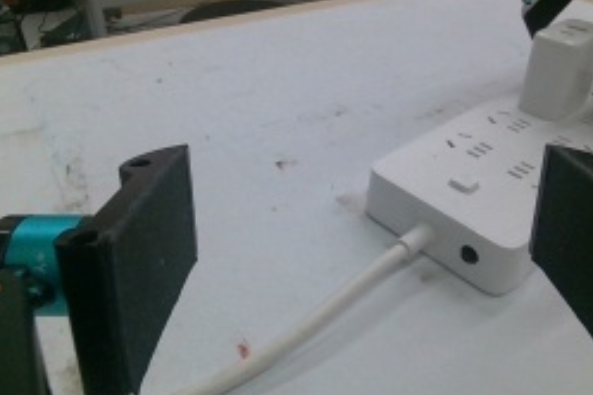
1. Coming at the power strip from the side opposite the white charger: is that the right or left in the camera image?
left
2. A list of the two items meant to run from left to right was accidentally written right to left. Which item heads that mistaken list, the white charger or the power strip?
the white charger
